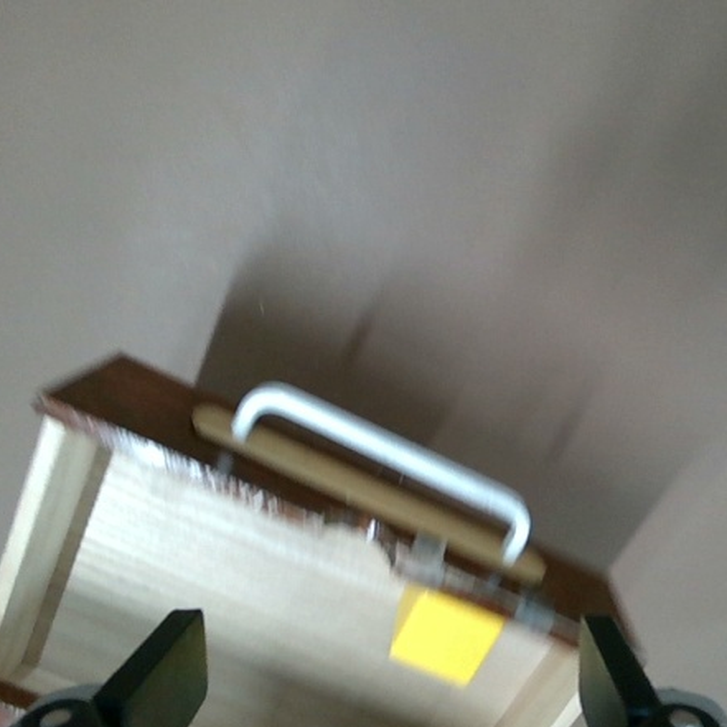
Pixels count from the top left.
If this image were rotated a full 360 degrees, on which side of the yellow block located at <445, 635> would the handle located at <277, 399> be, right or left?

Left.

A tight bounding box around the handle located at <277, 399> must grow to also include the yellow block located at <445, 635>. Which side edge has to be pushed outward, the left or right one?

Right.

